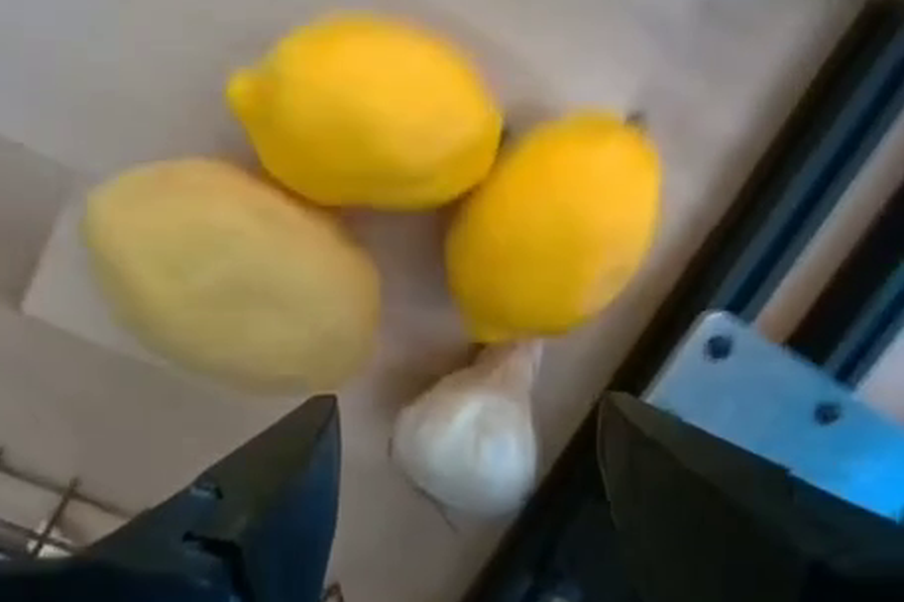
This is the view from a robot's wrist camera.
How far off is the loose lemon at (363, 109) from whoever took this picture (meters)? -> 0.148
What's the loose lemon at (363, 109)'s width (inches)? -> 1.8
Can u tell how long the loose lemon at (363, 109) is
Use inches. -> 2.6
